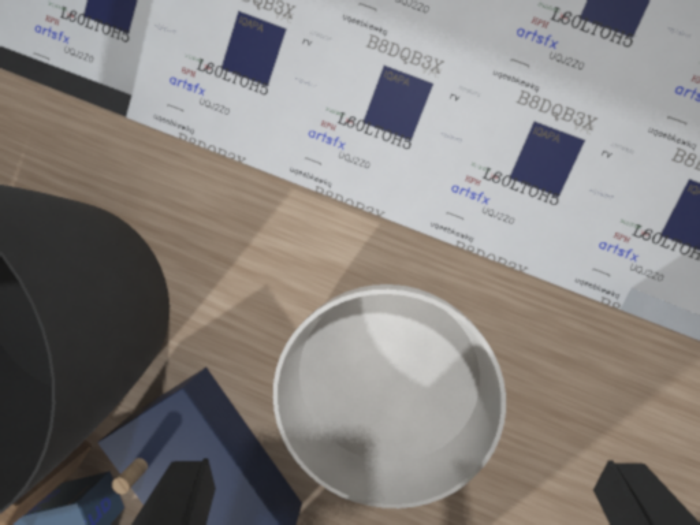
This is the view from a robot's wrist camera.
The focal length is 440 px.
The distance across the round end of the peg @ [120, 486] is 0.3 in.
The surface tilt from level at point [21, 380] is 78°.
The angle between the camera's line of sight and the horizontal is 79°.
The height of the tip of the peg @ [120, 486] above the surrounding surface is 0.7 in.
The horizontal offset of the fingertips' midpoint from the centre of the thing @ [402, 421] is 1.3 in.
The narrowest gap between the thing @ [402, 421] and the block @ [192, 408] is 1.2 in.
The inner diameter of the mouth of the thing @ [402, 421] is 4.3 in.
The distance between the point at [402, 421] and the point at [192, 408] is 4.5 in.
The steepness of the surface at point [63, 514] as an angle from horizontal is 1°.
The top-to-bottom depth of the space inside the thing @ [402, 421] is 1.1 in.
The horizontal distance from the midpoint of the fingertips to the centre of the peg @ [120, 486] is 6.3 in.
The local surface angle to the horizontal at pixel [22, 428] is 81°.
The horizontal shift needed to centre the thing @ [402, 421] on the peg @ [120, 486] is 5.5 in.
